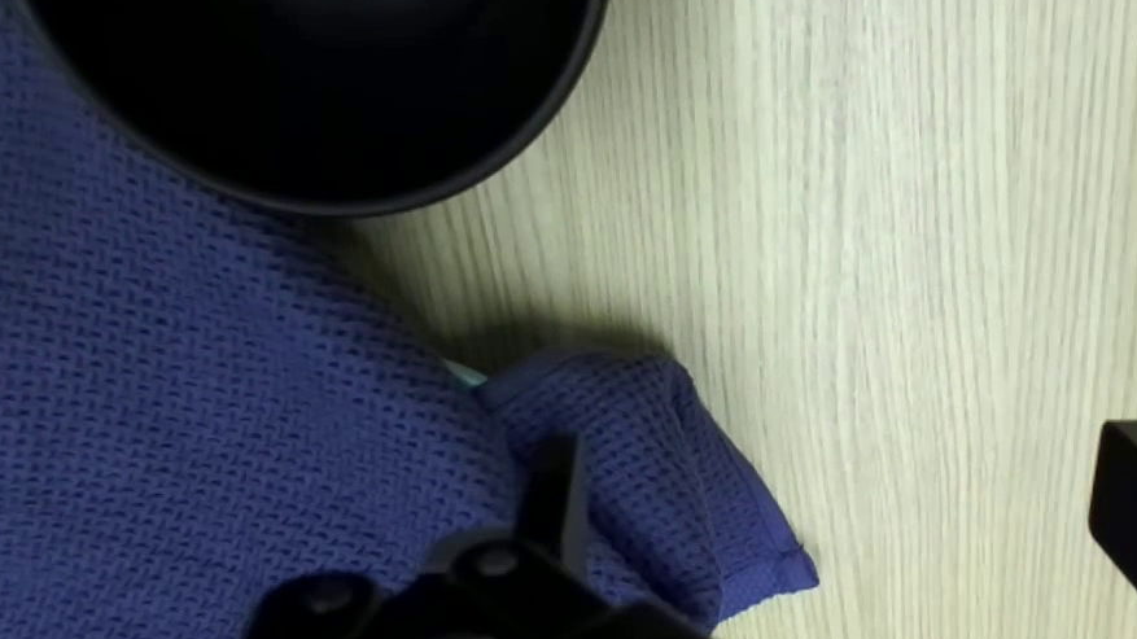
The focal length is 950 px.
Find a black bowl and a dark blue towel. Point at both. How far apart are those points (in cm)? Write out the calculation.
Black bowl: pixel (327, 44), depth ≈ 24.5 cm
Dark blue towel: pixel (183, 433), depth ≈ 25.7 cm
Offset in the image plane ≈ 11.0 cm
Depth offset = 25.7 - 24.5 = 1.2 cm
Straight-line distance = sqrt(offset in the image plane^2 + depth offset^2) = sqrt(11.0^2 + 1.2^2) = 11.1 cm
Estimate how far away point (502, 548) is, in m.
0.115
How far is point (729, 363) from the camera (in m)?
0.306
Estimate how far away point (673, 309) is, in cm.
29.6
